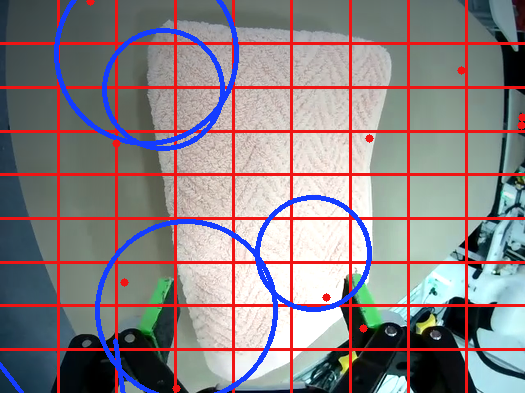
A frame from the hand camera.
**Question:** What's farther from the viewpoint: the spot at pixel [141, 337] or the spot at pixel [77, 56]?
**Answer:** spot at pixel [77, 56]

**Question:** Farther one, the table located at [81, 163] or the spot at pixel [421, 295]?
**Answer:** spot at pixel [421, 295]

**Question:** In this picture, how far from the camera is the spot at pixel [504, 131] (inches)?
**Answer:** 50.5

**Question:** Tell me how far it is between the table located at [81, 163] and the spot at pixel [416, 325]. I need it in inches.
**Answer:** 46.3

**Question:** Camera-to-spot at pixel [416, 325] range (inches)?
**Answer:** 37.9

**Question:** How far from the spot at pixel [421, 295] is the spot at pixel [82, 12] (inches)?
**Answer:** 44.4

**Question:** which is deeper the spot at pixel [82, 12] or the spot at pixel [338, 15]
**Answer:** spot at pixel [338, 15]

